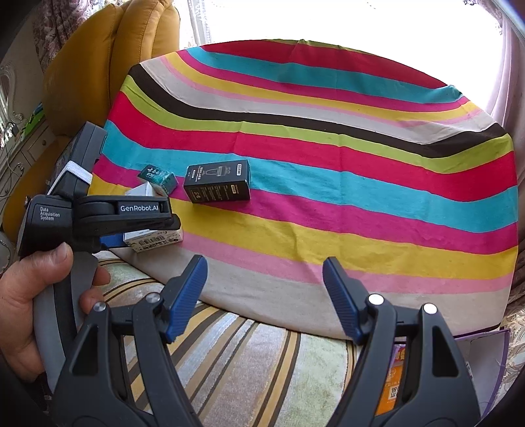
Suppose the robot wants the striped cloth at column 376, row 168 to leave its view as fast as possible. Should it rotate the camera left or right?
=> left
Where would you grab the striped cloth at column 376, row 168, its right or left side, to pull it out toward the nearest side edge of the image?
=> right
